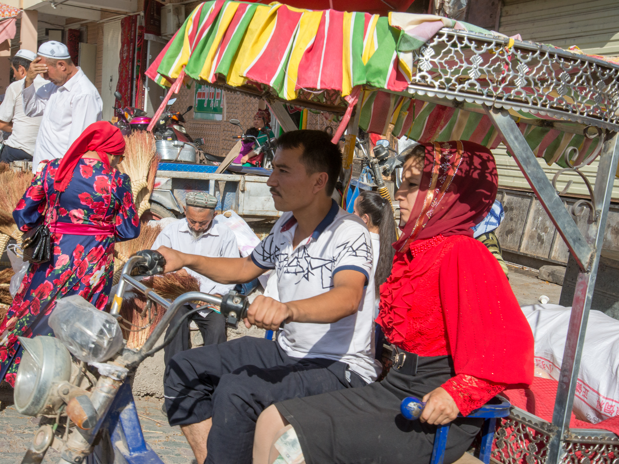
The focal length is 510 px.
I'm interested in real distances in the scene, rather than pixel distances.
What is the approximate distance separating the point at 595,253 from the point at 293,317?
45.1 inches

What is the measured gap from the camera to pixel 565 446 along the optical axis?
1.91m

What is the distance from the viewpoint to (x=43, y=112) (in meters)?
5.65

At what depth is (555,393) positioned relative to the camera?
8.37ft

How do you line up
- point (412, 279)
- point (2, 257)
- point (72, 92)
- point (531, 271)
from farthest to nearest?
point (531, 271) → point (2, 257) → point (72, 92) → point (412, 279)

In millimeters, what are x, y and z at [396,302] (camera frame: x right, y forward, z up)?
(334, 1965, -270)

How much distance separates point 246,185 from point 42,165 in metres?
2.39

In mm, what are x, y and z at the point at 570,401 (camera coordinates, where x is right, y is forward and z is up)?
(977, 1896, -636)

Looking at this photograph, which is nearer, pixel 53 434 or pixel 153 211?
pixel 53 434

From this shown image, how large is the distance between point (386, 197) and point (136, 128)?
437 centimetres

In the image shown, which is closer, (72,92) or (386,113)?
(386,113)

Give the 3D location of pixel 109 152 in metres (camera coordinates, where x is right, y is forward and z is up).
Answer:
(-1.31, 3.39, 0.52)

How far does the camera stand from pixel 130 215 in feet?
11.6

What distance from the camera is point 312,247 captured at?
2.21 metres

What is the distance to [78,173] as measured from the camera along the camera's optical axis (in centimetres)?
324

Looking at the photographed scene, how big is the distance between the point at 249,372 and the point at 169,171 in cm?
434

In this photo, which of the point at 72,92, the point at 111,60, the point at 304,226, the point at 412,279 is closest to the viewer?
the point at 412,279

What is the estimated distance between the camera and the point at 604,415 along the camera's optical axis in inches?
95.5

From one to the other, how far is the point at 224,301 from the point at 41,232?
2.23 meters

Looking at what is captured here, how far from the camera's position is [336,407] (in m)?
1.83

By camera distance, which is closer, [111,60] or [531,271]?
[531,271]

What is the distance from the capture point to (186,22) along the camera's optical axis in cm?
200

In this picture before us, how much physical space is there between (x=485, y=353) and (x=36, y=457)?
4.74ft
